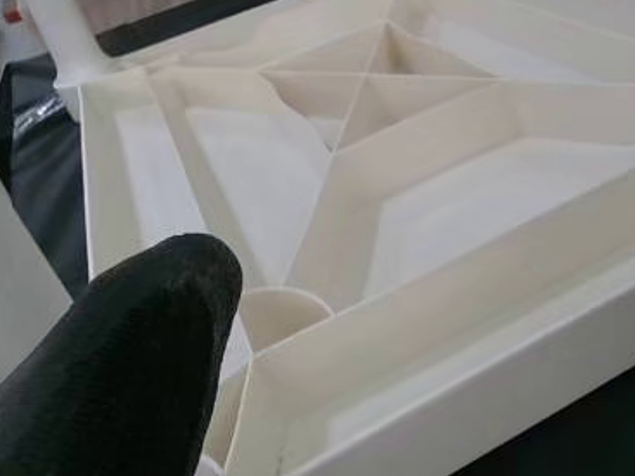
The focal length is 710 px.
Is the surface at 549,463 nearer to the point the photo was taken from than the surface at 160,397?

No.

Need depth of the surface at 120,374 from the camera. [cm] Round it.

7 cm.

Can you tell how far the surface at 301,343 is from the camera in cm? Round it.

20 cm.

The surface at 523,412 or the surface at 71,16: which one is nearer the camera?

The surface at 523,412.

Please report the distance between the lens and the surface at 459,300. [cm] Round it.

21 cm.

